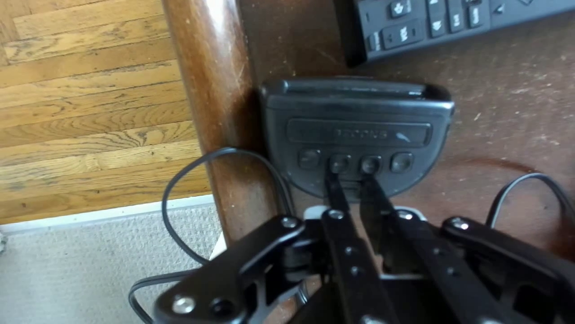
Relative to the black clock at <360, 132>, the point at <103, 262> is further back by 33.7 in.
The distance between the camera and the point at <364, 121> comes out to 6.3 in.
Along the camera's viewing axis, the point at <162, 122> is 35.1 in out.
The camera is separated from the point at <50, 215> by 39.2 in.
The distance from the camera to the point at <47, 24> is 32.6 in.
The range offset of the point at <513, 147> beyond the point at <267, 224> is 3.4 in.
